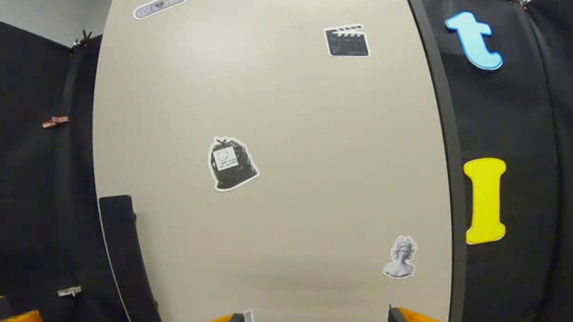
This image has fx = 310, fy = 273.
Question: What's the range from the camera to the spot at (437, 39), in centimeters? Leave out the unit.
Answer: 80.7

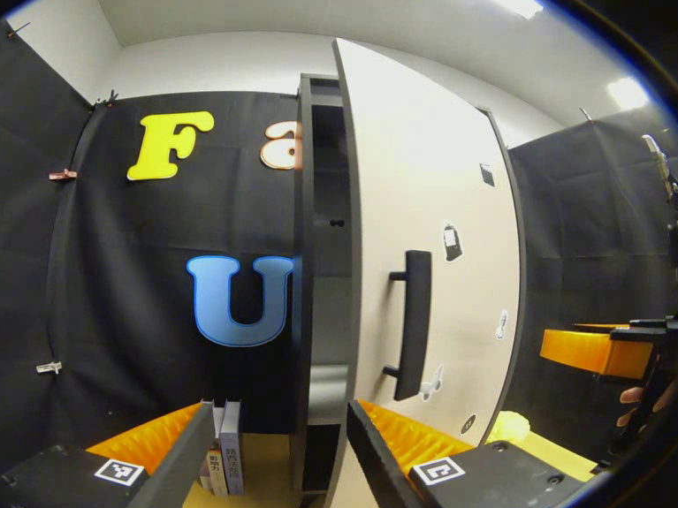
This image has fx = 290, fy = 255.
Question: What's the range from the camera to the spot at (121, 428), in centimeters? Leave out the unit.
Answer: 58.2

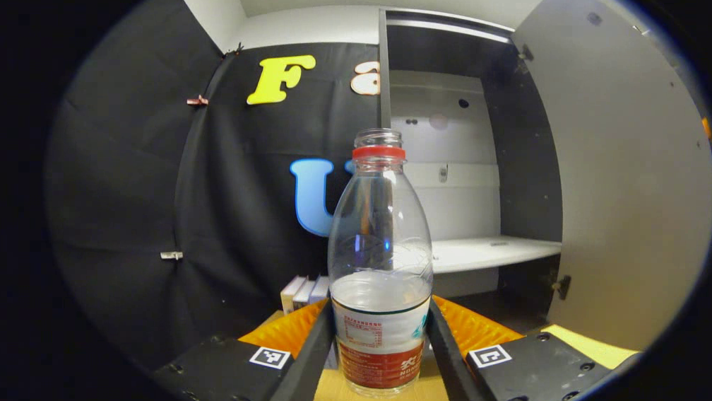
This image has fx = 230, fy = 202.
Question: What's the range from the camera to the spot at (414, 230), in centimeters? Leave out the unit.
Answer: 10.8

